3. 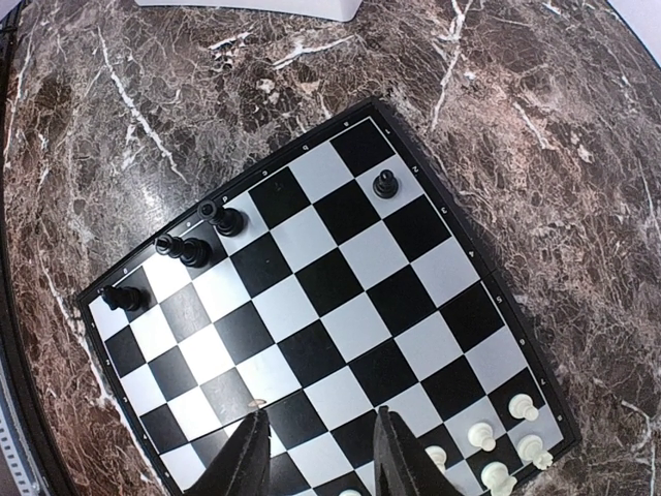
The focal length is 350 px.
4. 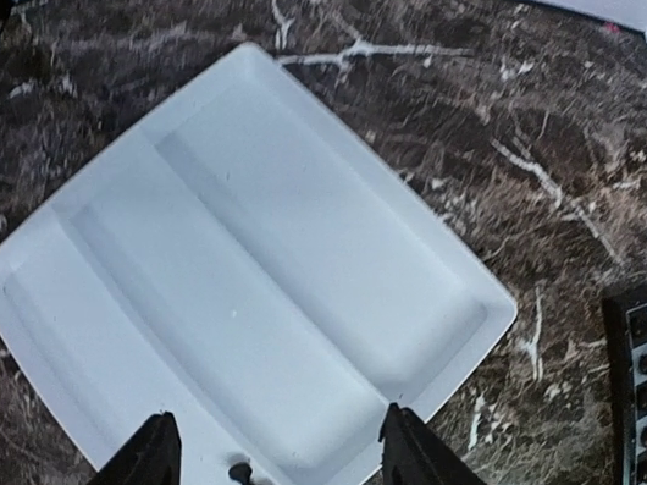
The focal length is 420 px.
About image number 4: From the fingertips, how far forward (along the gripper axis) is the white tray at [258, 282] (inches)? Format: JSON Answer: {"result_in": 6.6}
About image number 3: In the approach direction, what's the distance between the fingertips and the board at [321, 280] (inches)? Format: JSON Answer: {"result_in": 4.8}
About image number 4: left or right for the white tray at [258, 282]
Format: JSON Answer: {"result": "left"}
